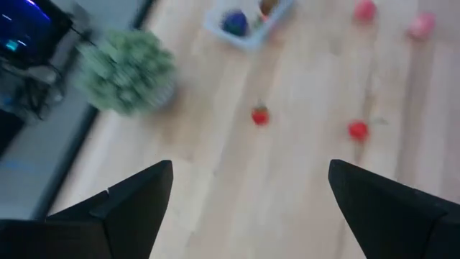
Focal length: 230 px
<question>how far do the fingers have to go forward to get to the red toy strawberry at [261, 116]</question>
<answer>252 millimetres</answer>
<question>How far to the left or right of where the gripper is pointing is the red toy strawberry at [261, 116]?</question>
<answer>right 34 millimetres</answer>
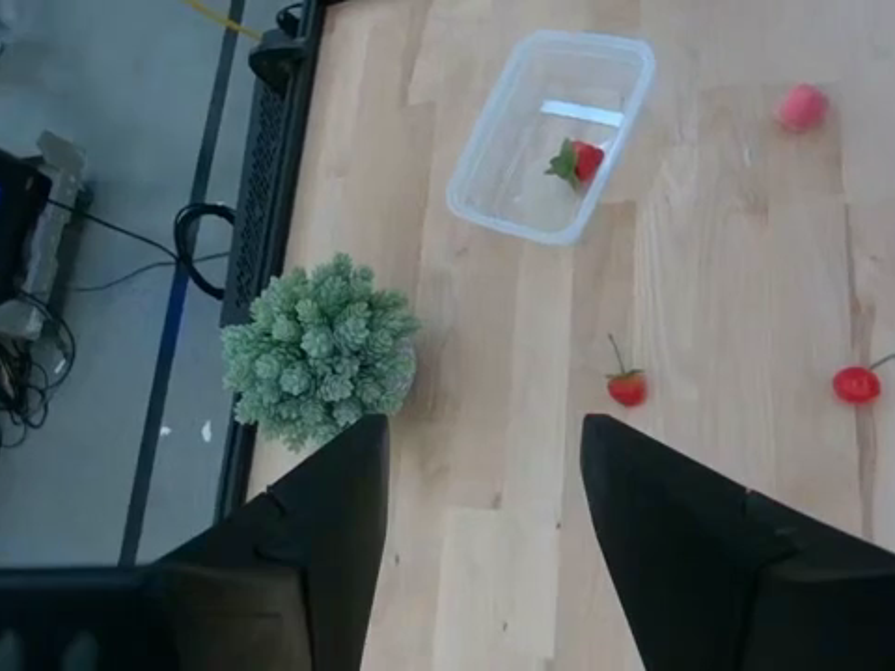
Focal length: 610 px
<question>how far do the fingers have to go forward to get to the cherry at [854, 381]</question>
<answer>246 millimetres</answer>
<question>How far to the left or right of where the gripper is pointing is the strawberry at [577, 159]?</question>
<answer>right 101 millimetres</answer>
